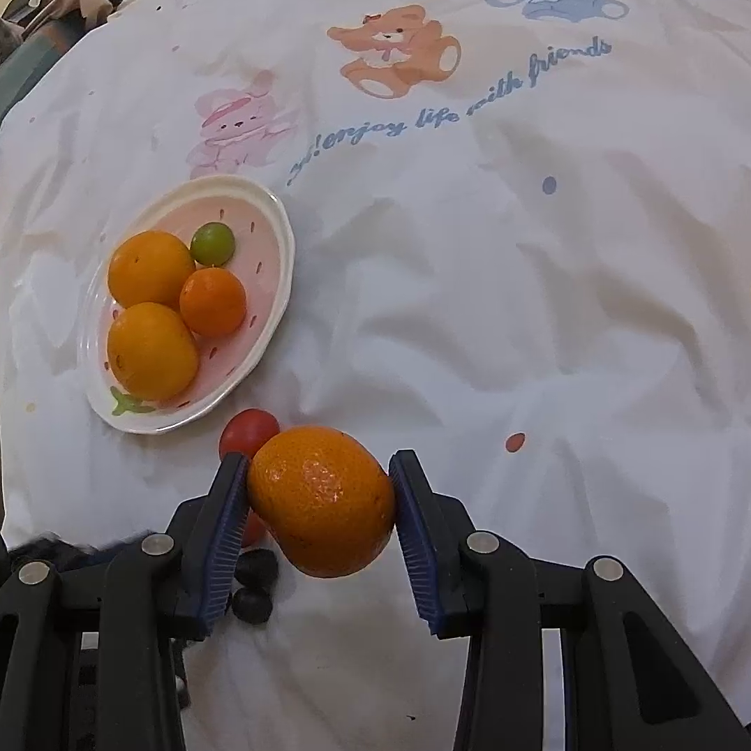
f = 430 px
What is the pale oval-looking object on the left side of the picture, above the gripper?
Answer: It is a plate with a pink interior and a white rim.
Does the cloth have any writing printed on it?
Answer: Yes, it does.
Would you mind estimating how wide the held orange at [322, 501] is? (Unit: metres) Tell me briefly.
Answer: Something like 0.033 m.
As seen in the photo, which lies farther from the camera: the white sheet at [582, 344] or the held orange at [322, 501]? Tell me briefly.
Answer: The white sheet is farther.
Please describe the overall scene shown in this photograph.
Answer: A black two-jaw gripper is positioned over a wrinkled white cloth decorated with cartoon bears and blue lettering. Several pieces of fruit are visible, some resting on a dish and others on or above the cloth.
